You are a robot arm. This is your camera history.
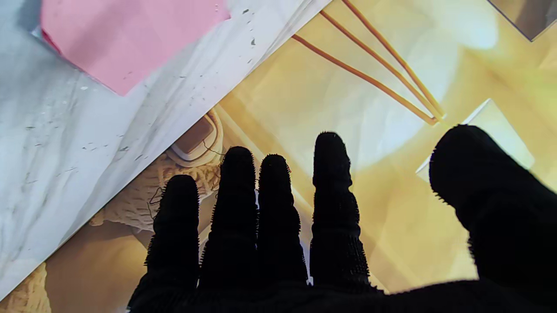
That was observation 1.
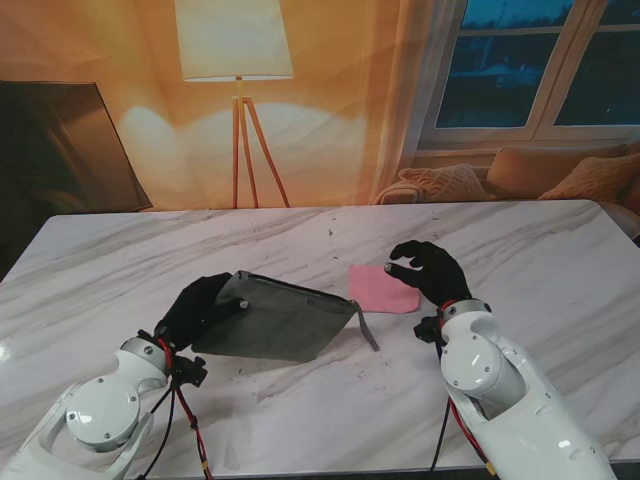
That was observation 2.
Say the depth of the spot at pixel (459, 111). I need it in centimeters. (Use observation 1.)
Roughly 50.7 cm.
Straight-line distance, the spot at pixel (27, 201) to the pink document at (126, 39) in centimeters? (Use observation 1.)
Roughly 25.5 cm.
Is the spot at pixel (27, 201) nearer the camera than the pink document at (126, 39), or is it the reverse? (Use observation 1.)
The pink document at (126, 39).
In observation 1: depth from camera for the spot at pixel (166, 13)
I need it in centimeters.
Roughly 22.6 cm.
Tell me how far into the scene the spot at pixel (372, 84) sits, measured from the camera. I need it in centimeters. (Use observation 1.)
Roughly 51.4 cm.
